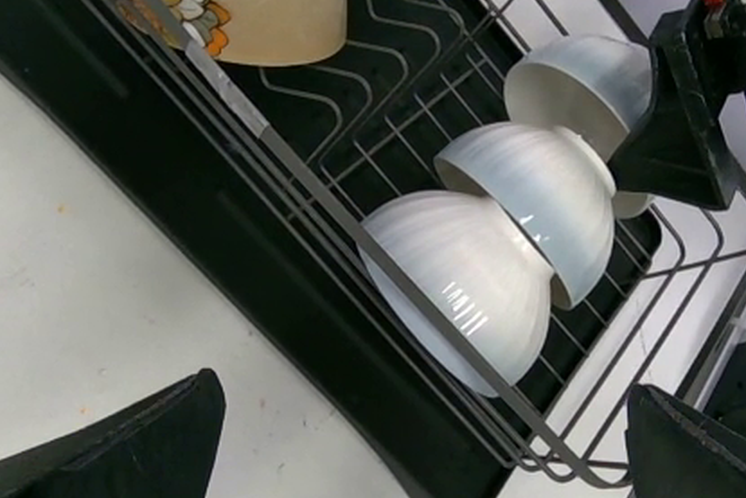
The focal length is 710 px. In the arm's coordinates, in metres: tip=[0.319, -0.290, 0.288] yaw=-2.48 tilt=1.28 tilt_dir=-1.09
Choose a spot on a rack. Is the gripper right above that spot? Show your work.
Rack: pixel (430, 27)
Going straight down, the gripper lands at: (175, 493)
Offset right in the image ≈ 0.082 m
Offset up in the image ≈ 0.254 m
Image right, in the arm's axes = (cos(yaw), sin(yaw)) = (cos(-2.48), sin(-2.48)) = (-0.789, -0.614)
Image up, in the arm's axes = (-sin(yaw), cos(yaw)) = (0.614, -0.789)
Move = offset right * image right + offset up * image up = 0.082 * (-0.789, -0.614) + 0.254 * (0.614, -0.789) = (0.091, -0.251) m
New position = tip + move = (0.319, -0.290) + (0.091, -0.251) = (0.410, -0.541) m
Length of the move = sqrt(0.091^2 + (-0.251)^2) = 0.267 m
Lined up (within 0.02 m)? 0.267 >= 0.02, so no
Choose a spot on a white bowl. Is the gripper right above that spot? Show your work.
White bowl: pixel (543, 173)
Going straight down, the gripper lands at: (175, 493)
Offset right in the image ≈ 0.128 m
Offset up in the image ≈ 0.153 m
Image right, in the arm's axes = (cos(yaw), sin(yaw)) = (cos(-2.48), sin(-2.48)) = (-0.789, -0.614)
Image up, in the arm's axes = (-sin(yaw), cos(yaw)) = (0.614, -0.789)
Move = offset right * image right + offset up * image up = 0.128 * (-0.789, -0.614) + 0.153 * (0.614, -0.789) = (-0.007, -0.199) m
New position = tip + move = (0.319, -0.290) + (-0.007, -0.199) = (0.312, -0.489) m
Length of the move = sqrt((-0.007)^2 + (-0.199)^2) = 0.199 m
Lined up (within 0.02 m)? 0.199 >= 0.02, so no
